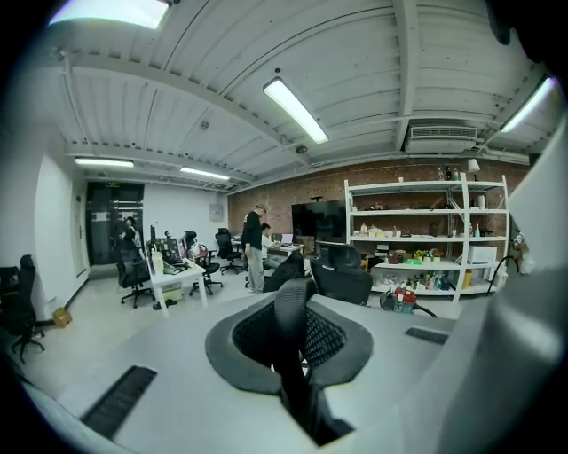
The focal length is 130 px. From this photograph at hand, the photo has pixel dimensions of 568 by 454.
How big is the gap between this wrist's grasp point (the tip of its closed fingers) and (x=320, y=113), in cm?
239.5

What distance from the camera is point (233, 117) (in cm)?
143.8

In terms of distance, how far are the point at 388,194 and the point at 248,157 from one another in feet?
10.778

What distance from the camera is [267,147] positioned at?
2.653m

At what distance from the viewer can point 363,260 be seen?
1.980 meters

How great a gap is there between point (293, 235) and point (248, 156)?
222.3 centimetres

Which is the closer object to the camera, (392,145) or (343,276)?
(343,276)

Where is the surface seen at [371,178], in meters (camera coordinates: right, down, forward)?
(1.839, -1.041, 2.505)

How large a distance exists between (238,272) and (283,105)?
11.708 feet

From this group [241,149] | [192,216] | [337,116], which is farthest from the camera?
[192,216]

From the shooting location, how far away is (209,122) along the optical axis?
165.7 centimetres

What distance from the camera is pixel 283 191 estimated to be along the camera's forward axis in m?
3.785

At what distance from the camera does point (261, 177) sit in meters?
4.311

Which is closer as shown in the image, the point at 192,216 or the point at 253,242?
the point at 253,242

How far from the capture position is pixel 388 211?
71.85 inches

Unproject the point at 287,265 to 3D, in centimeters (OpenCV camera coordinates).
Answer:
(2.0, 54.2, 183.6)

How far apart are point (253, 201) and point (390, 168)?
3989mm

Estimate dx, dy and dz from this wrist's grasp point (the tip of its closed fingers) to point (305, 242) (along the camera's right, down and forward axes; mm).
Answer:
(490, 333, 3178)

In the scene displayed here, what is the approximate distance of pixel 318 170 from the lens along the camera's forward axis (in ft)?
10.120

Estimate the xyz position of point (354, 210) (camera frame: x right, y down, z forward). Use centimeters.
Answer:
(126.6, -30.3, 230.0)

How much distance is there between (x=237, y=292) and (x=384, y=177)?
3782 millimetres

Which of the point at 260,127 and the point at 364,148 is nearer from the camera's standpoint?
the point at 260,127

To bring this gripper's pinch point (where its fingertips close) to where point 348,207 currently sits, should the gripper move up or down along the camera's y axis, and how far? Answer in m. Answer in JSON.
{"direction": "up", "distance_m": 0.403}

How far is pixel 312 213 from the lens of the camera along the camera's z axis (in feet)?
9.268

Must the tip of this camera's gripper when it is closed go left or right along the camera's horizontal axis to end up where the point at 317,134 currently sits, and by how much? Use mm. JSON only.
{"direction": "right", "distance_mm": 438}

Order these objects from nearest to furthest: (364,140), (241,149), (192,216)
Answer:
(364,140) → (241,149) → (192,216)

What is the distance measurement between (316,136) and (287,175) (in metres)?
1.913
